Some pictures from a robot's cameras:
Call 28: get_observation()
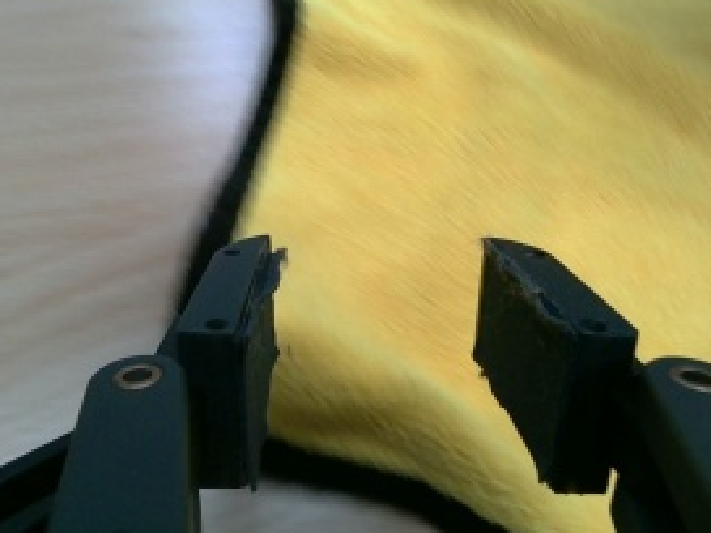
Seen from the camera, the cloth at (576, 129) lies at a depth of 21.3 cm.
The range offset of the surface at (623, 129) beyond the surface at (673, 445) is 15.4 cm.
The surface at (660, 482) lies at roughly 6.8 cm from the camera.
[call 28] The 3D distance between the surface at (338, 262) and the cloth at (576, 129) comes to 11.2 cm.
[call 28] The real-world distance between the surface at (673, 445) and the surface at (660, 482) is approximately 0.7 cm.
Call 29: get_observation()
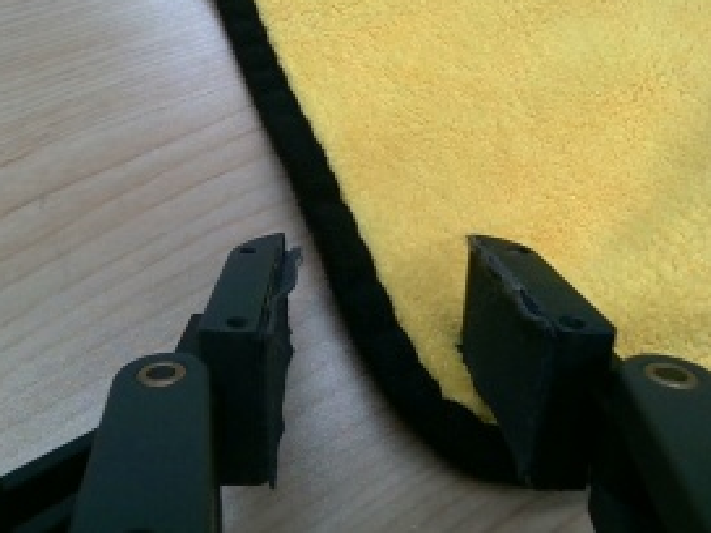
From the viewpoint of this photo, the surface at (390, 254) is 12.2 cm away.
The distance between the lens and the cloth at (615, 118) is 14.6 cm.
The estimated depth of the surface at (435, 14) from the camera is 16.3 cm.
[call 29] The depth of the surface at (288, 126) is 13.8 cm.
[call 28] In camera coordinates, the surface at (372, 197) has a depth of 17.7 cm.
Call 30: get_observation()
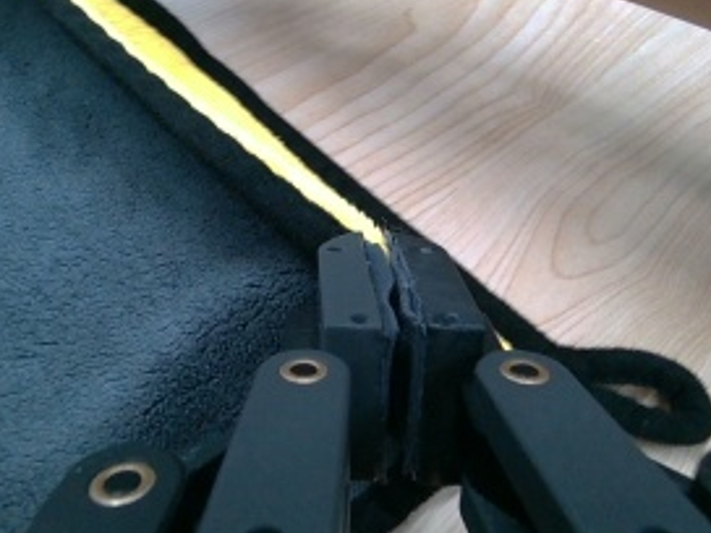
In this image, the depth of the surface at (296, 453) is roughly 6.0 cm.
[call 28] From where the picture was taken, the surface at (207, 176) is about 17.1 cm away.
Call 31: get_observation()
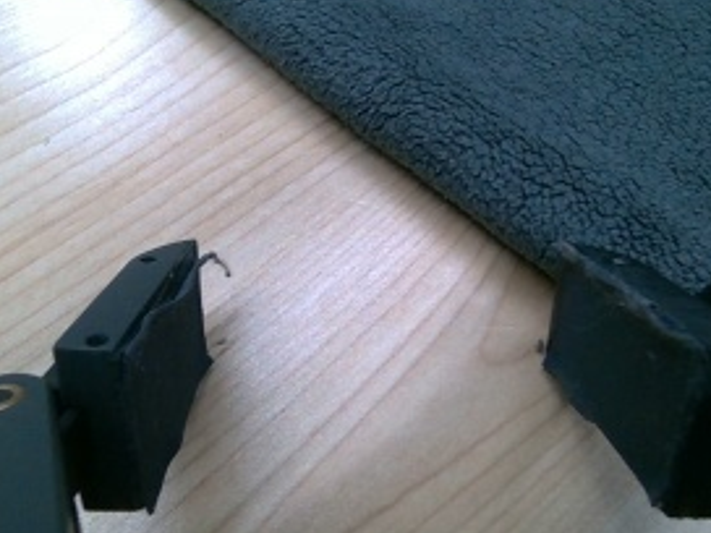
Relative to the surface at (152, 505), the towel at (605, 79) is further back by 7.0 cm.
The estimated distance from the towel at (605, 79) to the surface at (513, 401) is 8.4 cm.
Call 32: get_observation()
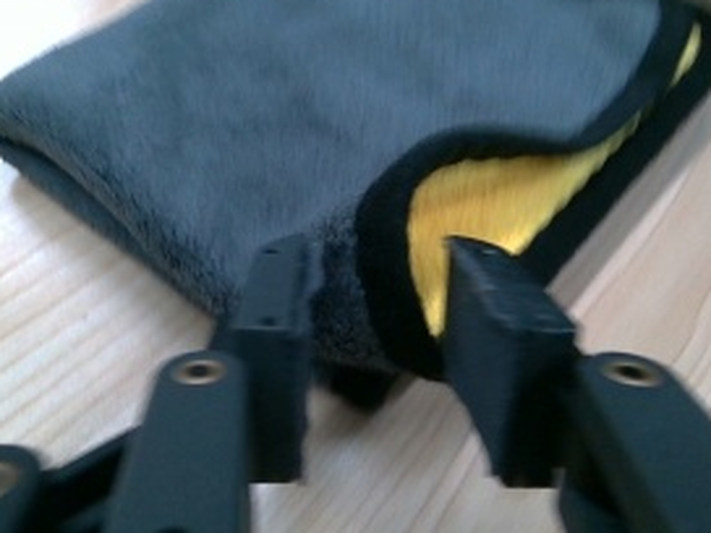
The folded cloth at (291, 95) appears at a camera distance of 16.4 cm.
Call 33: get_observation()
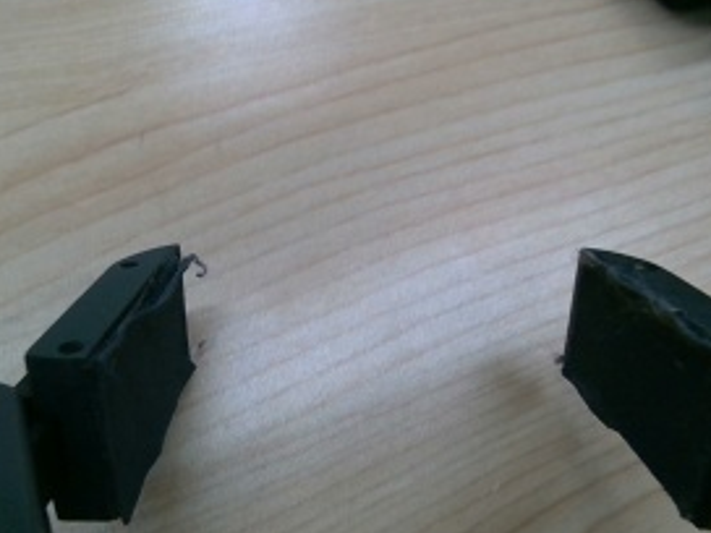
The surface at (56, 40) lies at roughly 13.6 cm from the camera.
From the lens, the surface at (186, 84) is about 13.4 cm away.
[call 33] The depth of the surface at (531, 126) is 14.2 cm.
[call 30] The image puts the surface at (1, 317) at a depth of 15.0 cm.
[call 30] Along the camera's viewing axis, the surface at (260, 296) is 16.1 cm out.
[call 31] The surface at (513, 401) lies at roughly 10.4 cm from the camera.
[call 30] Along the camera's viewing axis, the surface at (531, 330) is 16.5 cm out.
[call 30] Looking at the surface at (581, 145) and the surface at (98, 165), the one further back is the surface at (581, 145).
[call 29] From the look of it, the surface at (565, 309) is 7.5 cm from the camera.
